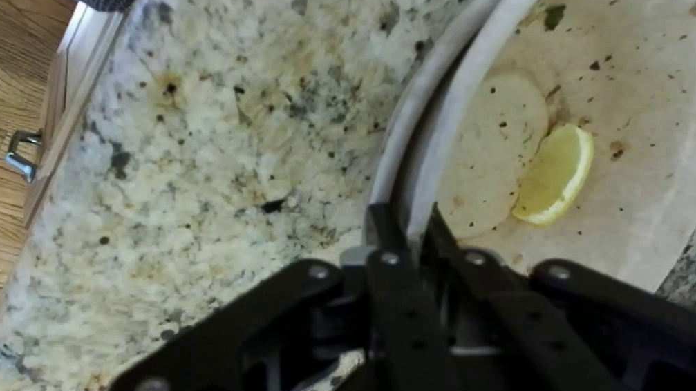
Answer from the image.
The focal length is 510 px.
Quick one: depth of the lemon wedge at pixel (554, 175)?
Answer: 27.0 cm.
If I'm looking through this camera, how far away is the point at (433, 387)?
Answer: 7.6 cm.
What is the true 3D distance from the point at (433, 387) to the point at (334, 138)?
Answer: 16.2 cm.
